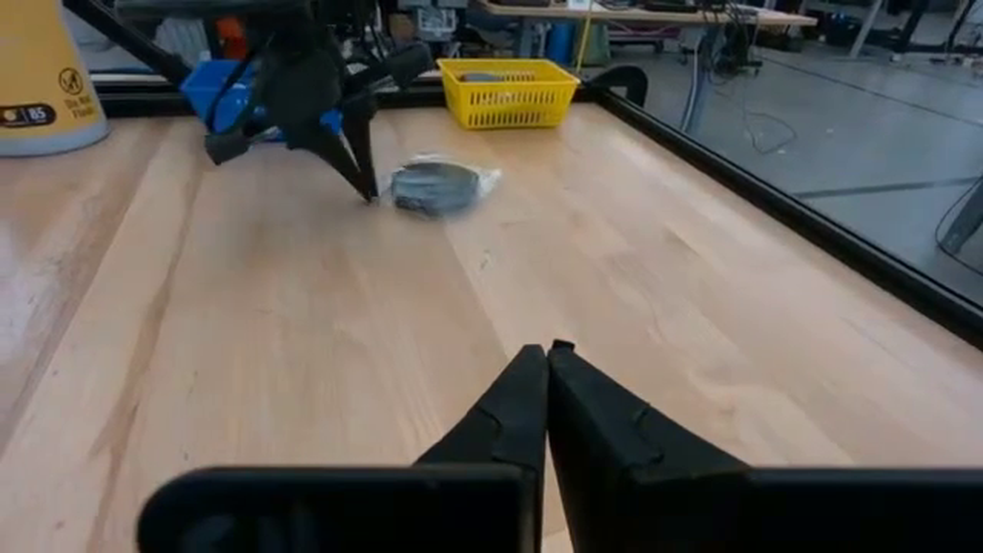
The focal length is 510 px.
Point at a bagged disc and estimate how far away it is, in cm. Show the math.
Position in the image: (438, 185)
Edges: (393, 176), (484, 197)
Span in the image = √((484 − 393)² + (197 − 176)²) = 93 px
Actual span ≈ 8.2 cm
Distance = focal length × actual span / span in the image = 510 × 8.2 / 93 = 45.0 cm
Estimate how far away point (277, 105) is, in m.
0.304
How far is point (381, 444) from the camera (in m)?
0.235
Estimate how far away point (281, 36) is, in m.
0.310
